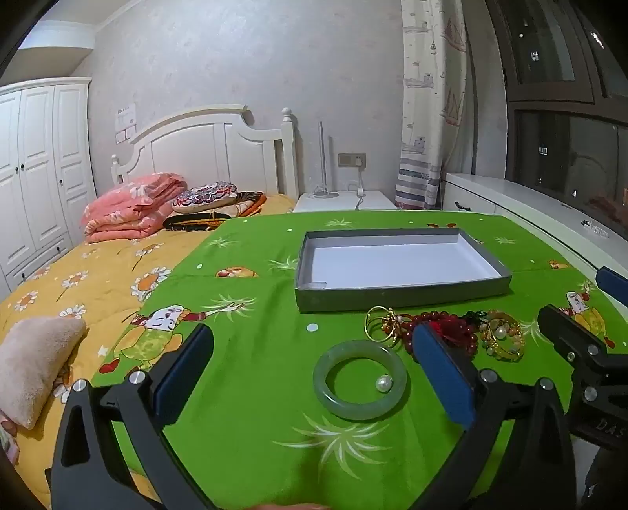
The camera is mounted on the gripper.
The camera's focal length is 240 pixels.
the point at (367,283) camera distance: 316 millimetres.
depth to the red beads at (451,325): 199 millimetres.
the point at (118,147) rearward offset from the point at (122,218): 323 millimetres.
deeper object, the point at (255,149) vs the point at (126,195): The point at (255,149).
